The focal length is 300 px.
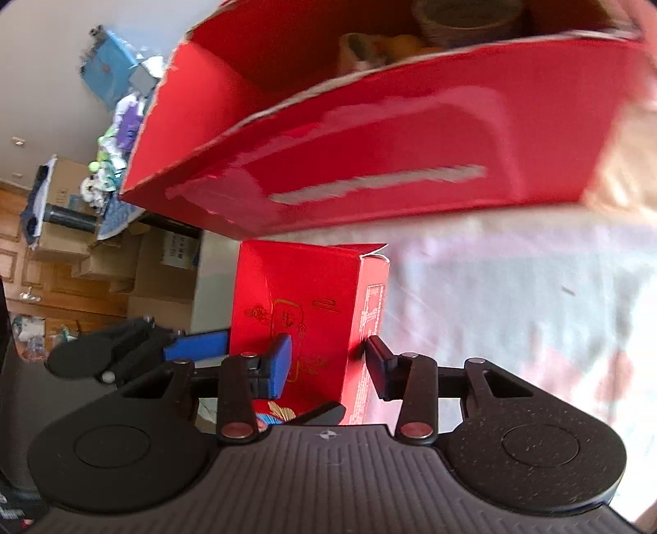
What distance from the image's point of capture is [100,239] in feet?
2.245

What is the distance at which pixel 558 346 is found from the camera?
0.135 m

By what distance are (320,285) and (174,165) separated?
0.323ft

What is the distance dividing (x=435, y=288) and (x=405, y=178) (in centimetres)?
7.5

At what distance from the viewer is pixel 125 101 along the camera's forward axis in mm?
580

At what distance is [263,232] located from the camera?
9.93 inches

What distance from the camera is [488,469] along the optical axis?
4.1cm

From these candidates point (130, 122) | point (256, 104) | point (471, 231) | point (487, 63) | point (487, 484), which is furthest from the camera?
point (130, 122)

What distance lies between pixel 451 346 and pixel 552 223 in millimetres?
98

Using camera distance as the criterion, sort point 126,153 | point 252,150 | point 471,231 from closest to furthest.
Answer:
point 252,150
point 471,231
point 126,153

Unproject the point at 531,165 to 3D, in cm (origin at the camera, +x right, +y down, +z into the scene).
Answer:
(9.4, -4.7, 11.4)

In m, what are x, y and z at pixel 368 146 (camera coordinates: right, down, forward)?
(0.016, -0.049, 0.120)

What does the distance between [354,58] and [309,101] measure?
0.150m

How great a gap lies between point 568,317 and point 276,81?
0.354 meters

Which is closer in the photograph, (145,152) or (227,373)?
(227,373)

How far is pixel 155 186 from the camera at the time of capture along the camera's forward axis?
0.542 feet

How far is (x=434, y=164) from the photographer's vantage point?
12.8cm

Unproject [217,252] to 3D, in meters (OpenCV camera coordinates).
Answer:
(-0.119, -0.015, 0.312)

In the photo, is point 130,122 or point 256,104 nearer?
point 256,104

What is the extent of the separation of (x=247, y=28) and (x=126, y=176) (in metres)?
0.178

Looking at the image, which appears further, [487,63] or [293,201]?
[293,201]

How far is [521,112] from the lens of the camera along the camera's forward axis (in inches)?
3.24

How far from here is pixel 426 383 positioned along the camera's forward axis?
7.6 cm
